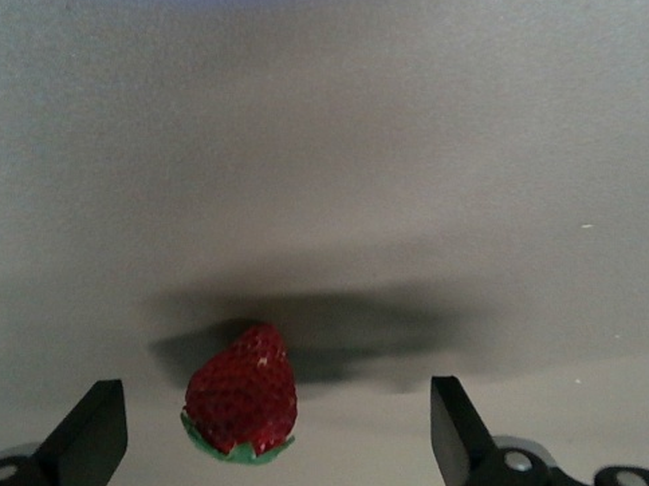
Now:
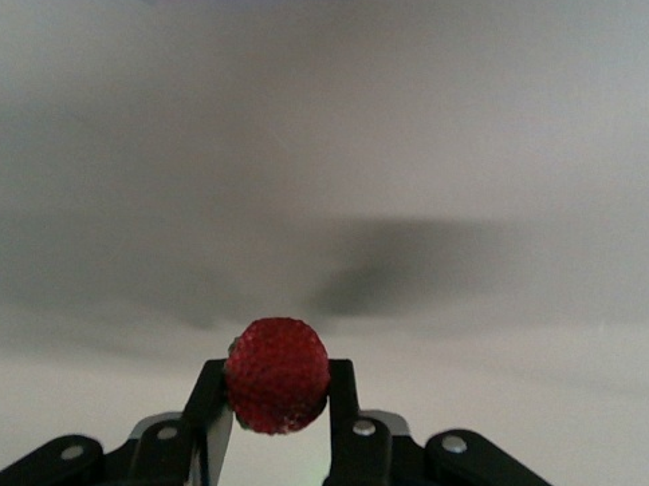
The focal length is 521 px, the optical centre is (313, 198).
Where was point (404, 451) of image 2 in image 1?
on the gripper
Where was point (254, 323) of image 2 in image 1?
moved
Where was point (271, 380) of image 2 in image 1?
moved
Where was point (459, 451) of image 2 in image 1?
on the gripper
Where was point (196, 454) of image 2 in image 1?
on the gripper
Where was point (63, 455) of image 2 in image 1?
on the gripper
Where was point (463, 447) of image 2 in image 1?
on the gripper
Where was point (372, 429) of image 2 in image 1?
on the gripper
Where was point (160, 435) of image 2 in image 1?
on the gripper
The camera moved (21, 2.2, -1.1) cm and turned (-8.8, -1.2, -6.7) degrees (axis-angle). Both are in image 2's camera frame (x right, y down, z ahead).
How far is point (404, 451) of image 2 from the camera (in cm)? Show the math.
Same point in image 1: it moves with the camera, so can't triangulate
Estimated depth ≈ 11.5 cm
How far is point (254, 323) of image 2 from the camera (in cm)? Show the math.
Same point in image 1: it moved, so can't triangulate
Estimated depth ≈ 15.1 cm
